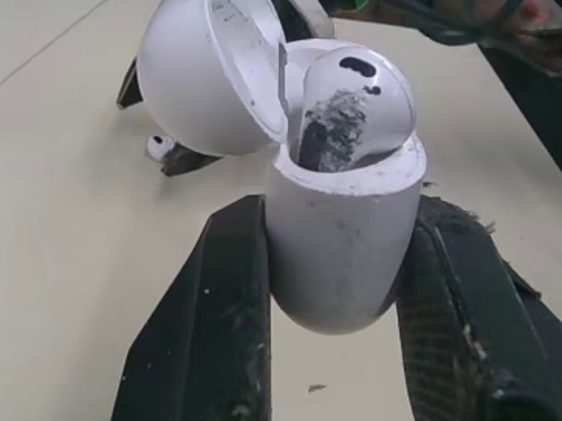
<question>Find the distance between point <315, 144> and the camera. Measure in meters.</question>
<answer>0.073 meters.</answer>
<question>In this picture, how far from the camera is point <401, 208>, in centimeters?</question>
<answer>7.3 centimeters.</answer>
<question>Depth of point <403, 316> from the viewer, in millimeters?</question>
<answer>84 millimeters.</answer>
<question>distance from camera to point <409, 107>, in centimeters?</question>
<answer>7.4 centimeters.</answer>
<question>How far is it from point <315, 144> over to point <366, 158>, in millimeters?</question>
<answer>7 millimeters.</answer>
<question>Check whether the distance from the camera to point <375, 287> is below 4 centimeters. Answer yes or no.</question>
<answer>No.</answer>
